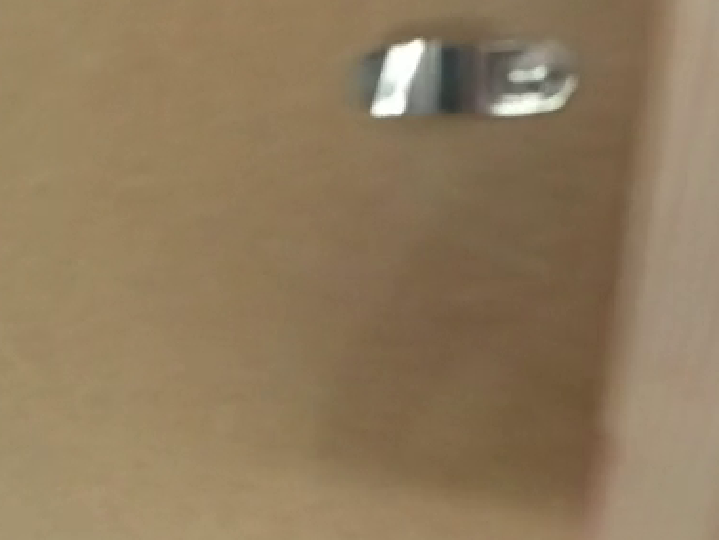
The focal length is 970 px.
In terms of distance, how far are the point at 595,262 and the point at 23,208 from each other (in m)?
0.083

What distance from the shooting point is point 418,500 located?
0.113 metres

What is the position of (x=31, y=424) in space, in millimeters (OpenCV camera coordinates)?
(-50, 23, 142)

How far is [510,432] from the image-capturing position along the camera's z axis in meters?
0.106

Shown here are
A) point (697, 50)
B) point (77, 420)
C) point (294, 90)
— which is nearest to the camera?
point (697, 50)

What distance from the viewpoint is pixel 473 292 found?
4.17 inches

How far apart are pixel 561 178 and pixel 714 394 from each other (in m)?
0.028

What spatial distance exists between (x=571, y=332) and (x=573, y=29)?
0.031m

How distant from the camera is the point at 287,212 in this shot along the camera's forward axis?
0.380 feet

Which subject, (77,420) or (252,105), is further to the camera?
(77,420)

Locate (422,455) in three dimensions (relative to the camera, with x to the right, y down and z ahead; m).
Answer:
(0.007, 0.022, 0.112)

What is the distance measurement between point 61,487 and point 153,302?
36mm

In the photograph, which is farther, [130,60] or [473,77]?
[130,60]

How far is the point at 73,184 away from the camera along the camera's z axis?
132 mm

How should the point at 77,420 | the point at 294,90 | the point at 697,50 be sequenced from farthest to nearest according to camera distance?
the point at 77,420 > the point at 294,90 > the point at 697,50

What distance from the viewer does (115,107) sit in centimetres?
12.6

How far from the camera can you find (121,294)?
130 mm

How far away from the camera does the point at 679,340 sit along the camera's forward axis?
0.318ft

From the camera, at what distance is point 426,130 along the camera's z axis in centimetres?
10.6

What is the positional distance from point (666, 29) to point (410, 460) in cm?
5.6

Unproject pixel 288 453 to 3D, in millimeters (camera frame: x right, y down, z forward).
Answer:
(-9, 23, 121)

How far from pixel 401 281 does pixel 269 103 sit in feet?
0.087
